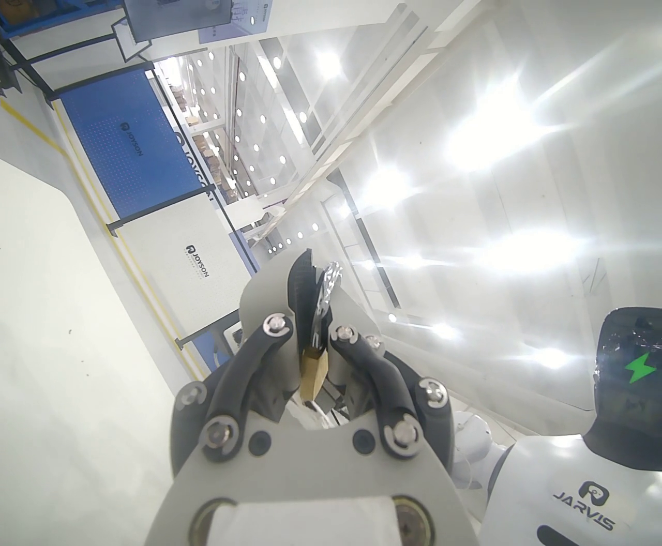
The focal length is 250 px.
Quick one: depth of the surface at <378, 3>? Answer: The scene depth at the surface at <378, 3> is 2.89 metres.
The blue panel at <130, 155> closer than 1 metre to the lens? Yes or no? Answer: no
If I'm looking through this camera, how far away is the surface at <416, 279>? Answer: The image puts the surface at <416, 279> at a depth of 5.42 metres.
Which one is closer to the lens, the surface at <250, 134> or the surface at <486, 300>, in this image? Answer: Measured from the camera, the closer of the surface at <250, 134> and the surface at <486, 300> is the surface at <486, 300>.
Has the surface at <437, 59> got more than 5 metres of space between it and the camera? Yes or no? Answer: no
